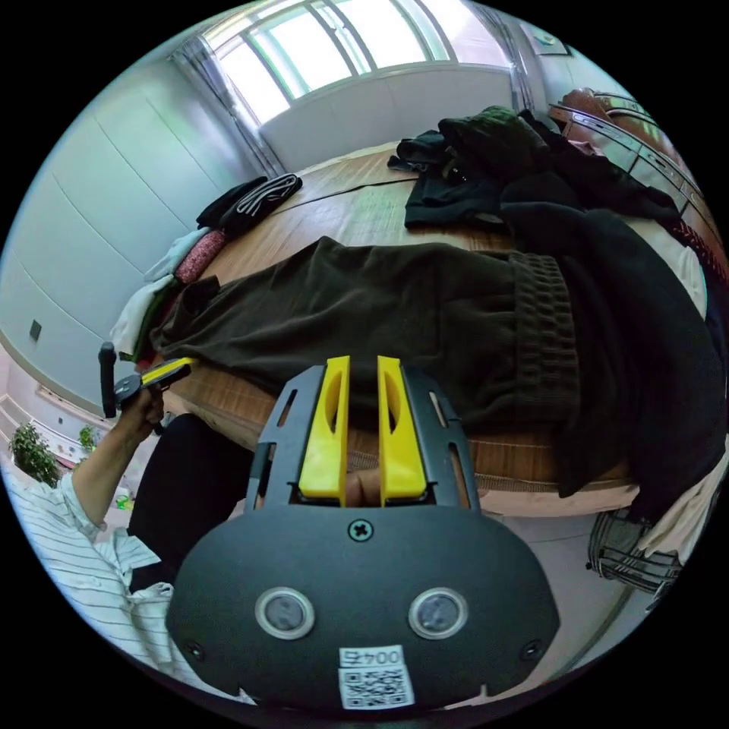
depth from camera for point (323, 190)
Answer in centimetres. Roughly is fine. 64cm
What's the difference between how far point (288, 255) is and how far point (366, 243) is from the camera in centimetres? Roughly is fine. 9cm
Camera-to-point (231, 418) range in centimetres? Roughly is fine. 30cm
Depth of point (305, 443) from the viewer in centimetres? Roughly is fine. 7cm
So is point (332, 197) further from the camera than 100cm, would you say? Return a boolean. false
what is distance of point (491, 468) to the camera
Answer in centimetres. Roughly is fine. 16cm
